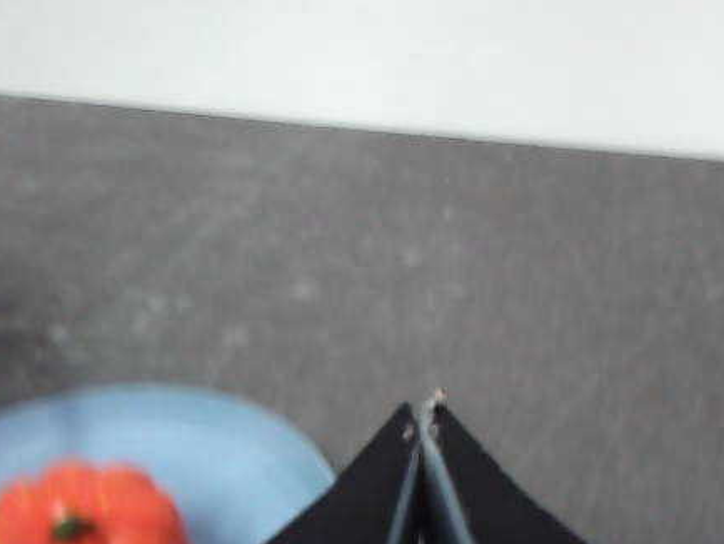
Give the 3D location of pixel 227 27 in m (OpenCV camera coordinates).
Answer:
(-0.135, -0.249, 0.782)

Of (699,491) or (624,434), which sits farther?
(624,434)

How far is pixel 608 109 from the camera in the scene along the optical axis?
73.1 cm

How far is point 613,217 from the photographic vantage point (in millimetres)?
598

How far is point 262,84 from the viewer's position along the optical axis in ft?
2.63

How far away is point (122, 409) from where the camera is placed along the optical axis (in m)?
0.37

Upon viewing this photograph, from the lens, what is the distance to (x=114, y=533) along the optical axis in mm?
258

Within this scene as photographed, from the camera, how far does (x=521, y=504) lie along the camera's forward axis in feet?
0.30

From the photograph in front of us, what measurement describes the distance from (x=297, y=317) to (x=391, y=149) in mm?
308

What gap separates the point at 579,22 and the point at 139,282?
466 millimetres

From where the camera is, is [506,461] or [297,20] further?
[297,20]

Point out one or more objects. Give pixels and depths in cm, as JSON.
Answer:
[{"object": "pumpkin", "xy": [59, 539], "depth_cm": 25.3}, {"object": "blue plate", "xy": [224, 458], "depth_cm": 35.6}]

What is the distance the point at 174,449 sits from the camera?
362 mm

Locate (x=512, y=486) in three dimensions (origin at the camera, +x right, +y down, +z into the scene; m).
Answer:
(0.020, 0.028, 0.097)

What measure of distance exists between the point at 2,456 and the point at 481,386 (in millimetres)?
234

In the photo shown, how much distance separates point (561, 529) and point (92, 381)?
375 millimetres

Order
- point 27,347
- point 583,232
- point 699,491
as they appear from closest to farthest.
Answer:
point 699,491, point 27,347, point 583,232

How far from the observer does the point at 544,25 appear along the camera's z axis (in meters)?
0.71
